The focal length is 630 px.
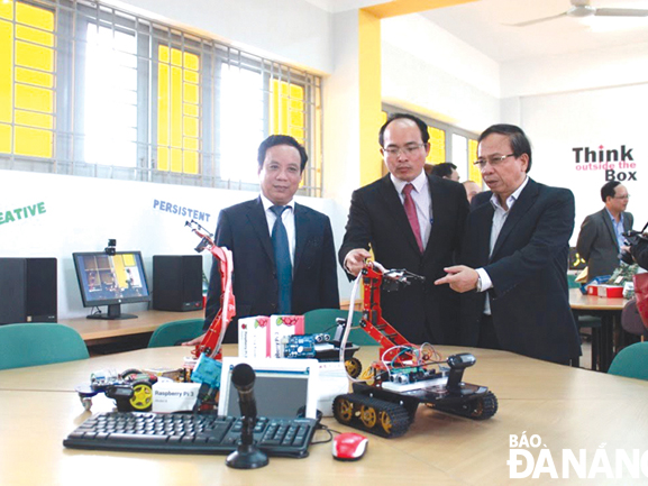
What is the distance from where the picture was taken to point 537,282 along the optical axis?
245 cm

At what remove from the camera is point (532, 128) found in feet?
34.5

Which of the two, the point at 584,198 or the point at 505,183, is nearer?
the point at 505,183

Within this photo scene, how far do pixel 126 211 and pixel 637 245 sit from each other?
315 cm

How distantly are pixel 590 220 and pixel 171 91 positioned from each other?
15.5ft

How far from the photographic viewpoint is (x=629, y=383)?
2.03m

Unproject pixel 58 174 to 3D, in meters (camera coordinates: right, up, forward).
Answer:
(-1.67, 0.43, 3.96)

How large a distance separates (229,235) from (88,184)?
67.0 inches

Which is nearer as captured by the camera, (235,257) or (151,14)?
(235,257)

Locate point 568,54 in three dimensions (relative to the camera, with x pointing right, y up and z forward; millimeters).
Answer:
(3816, 2941, 9837)

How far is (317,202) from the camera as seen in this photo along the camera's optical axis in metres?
6.06

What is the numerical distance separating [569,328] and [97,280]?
2.81 metres

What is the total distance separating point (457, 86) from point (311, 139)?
3519 millimetres

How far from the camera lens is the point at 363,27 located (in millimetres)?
6182

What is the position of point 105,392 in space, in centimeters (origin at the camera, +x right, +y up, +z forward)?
(-58, -40, 167)

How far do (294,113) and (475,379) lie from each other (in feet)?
15.1

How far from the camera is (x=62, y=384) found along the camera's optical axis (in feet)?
6.62

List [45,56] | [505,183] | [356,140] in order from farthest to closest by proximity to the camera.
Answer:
[356,140]
[45,56]
[505,183]

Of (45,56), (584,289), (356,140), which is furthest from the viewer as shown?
(356,140)

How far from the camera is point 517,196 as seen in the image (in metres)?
2.54

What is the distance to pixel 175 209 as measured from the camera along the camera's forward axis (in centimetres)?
468

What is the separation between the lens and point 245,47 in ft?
17.8

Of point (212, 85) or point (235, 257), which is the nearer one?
point (235, 257)
